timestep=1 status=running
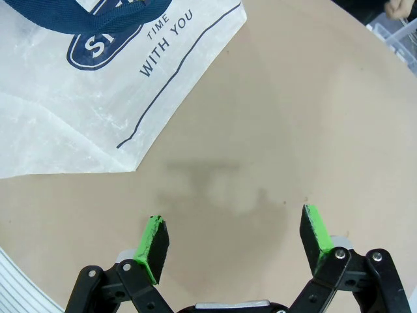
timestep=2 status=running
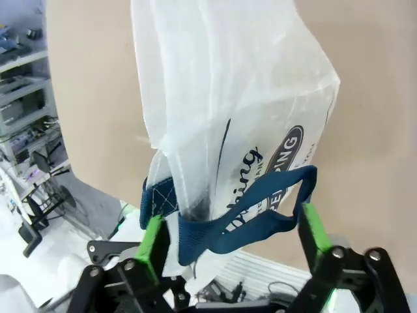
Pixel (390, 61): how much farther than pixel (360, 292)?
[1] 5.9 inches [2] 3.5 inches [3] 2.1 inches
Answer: 1
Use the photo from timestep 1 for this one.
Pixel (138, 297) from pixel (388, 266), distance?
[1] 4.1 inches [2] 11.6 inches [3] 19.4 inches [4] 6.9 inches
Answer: 1
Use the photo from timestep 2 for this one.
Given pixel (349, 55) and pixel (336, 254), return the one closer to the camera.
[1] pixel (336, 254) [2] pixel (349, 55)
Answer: 1
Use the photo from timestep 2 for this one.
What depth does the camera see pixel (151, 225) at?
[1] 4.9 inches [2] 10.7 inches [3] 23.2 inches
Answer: 1
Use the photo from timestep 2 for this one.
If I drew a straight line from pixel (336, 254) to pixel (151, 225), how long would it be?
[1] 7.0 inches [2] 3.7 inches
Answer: 2
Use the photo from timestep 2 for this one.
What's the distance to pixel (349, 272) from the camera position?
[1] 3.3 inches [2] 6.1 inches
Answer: 1
